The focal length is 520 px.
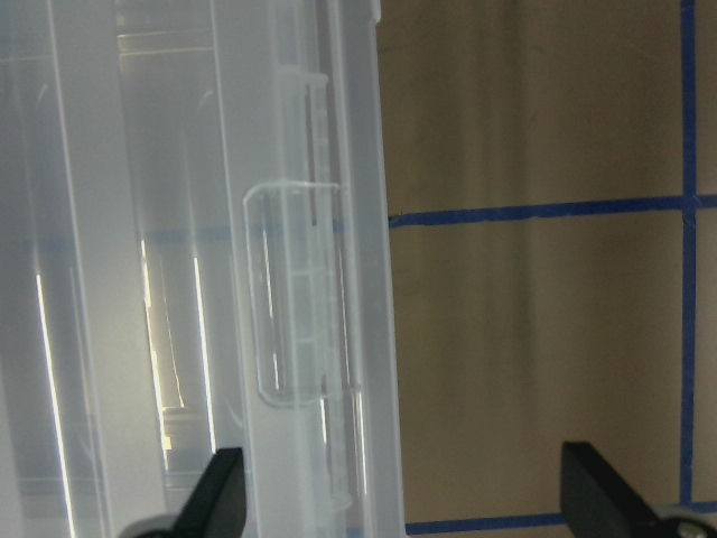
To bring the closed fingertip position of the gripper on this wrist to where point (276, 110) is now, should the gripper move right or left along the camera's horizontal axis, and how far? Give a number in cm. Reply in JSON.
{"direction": "left", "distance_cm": 4.5}

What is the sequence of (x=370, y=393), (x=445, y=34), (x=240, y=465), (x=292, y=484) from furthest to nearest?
(x=445, y=34)
(x=292, y=484)
(x=370, y=393)
(x=240, y=465)

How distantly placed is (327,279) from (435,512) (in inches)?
11.06

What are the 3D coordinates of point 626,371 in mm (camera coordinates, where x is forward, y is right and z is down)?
(398, 203, 78)

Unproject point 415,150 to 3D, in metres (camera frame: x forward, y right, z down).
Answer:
(0.377, 0.039, -0.086)

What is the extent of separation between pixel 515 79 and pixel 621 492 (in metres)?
0.32

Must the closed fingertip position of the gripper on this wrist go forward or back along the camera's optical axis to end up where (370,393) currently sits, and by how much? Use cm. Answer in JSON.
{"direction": "forward", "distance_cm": 4.1}

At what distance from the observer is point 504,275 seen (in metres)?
0.39

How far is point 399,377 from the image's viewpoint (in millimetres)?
400

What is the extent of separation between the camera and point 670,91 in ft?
1.22

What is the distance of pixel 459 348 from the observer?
0.40 metres

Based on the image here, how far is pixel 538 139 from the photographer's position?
376 millimetres

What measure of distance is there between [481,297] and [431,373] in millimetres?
69

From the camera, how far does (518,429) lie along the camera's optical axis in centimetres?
40.4

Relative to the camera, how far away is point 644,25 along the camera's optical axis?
366mm

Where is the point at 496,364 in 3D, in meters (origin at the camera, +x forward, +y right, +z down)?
(0.397, 0.104, 0.073)

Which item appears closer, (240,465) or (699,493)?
(240,465)

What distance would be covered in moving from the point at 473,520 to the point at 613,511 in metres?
0.34

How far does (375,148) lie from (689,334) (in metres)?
0.33

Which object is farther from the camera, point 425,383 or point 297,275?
point 425,383

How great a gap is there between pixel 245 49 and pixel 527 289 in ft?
0.89

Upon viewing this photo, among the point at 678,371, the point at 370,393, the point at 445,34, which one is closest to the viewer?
the point at 370,393

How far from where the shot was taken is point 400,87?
37.1 cm

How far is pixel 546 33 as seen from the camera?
0.37 m

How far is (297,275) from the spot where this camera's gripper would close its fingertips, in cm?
8.6

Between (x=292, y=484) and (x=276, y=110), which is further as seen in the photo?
(x=292, y=484)

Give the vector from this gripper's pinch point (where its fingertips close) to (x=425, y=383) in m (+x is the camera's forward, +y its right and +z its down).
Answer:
(0.239, 0.037, 0.030)
